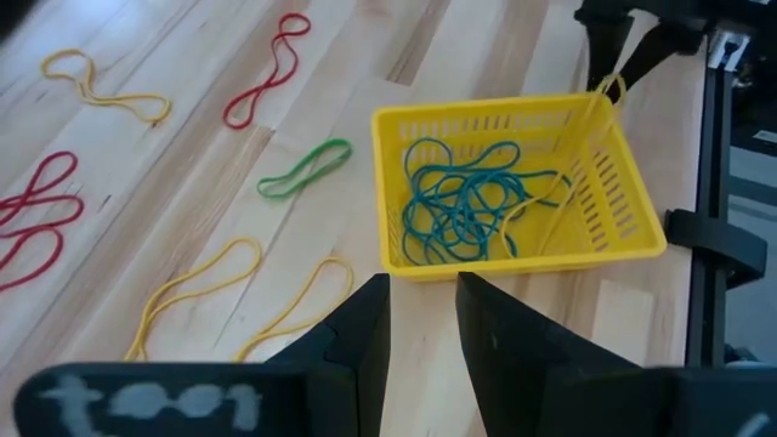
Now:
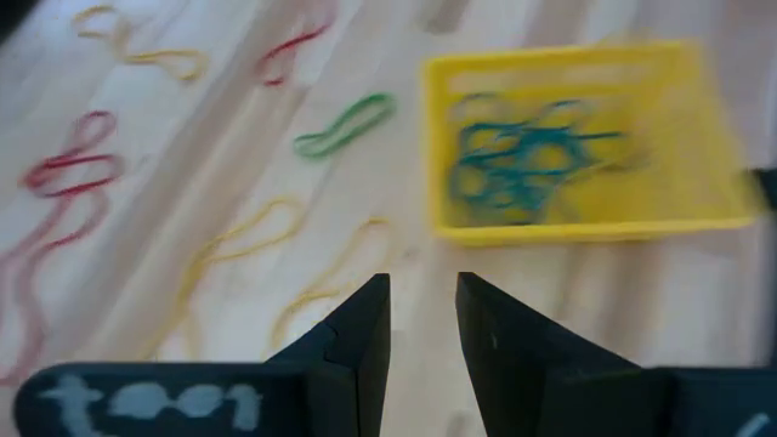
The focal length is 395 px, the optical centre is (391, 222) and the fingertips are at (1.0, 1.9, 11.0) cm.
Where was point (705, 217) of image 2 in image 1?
[628, 248]
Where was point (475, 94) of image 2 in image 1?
[424, 138]
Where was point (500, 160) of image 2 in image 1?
[449, 199]
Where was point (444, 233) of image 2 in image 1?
[396, 271]
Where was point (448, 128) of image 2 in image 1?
[400, 170]
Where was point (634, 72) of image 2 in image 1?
[559, 120]
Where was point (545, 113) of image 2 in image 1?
[487, 155]
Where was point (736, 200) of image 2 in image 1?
[652, 232]
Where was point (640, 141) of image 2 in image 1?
[568, 181]
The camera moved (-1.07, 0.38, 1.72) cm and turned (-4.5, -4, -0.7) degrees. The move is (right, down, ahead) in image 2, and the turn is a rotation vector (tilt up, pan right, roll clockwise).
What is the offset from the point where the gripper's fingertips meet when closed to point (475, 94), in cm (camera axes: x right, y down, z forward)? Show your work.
In image 1: (424, 138)
Lens distortion: small
Corrected for the turn = (424, 138) rotated by (4.5, 4, 0.7) degrees = (454, 105)
Parallax in x = 454 − 475 = -21 px
Pixels from centre = 454 − 391 = 63 px
Depth = (focal length × move right − pixels from centre × move ahead) ÷ parallax = (395 × (-1.07) − 63 × 1.72) ÷ (-21) = (-422.65 − 108.36) ÷ (-21) = -531.01 ÷ (-21) = 25.3 cm
Right of the camera = (x − centre x) × depth ÷ focal length = (475 − 391) × 25.3 ÷ 395 = 5.4 cm
Down from the camera = (y − centre y) × depth ÷ focal length = (94 − 222) × 25.3 ÷ 395 = -8.2 cm
Offset = (right, down, depth) − fingertips = (5.4, -8.2, 25.3) − (1.0, 1.9, 11.0) = (4.4, -10.1, 14.3) cm
Would the fingertips close on that exact spot? no
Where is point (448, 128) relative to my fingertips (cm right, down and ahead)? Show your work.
In image 1: (400, 170)
Lens distortion: small
Corrected for the turn = (400, 170) rotated by (4.5, 4, 0.7) degrees = (429, 138)
Parallax in x = 429 − 448 = -19 px
Pixels from centre = 429 − 391 = 38 px
Depth = (focal length × move right − pixels from centre × move ahead) ÷ parallax = (395 × (-1.07) − 38 × 1.72) ÷ (-19) = (-422.65 − 65.36) ÷ (-19) = -488.01 ÷ (-19) = 25.7 cm
Right of the camera = (x − centre x) × depth ÷ focal length = (448 − 391) × 25.7 ÷ 395 = 3.7 cm
Down from the camera = (y − centre y) × depth ÷ focal length = (128 − 222) × 25.7 ÷ 395 = -6.1 cm
Offset = (right, down, depth) − fingertips = (3.7, -6.1, 25.7) − (1.0, 1.9, 11.0) = (2.7, -8.0, 14.7) cm
Would the fingertips close on that exact spot? no
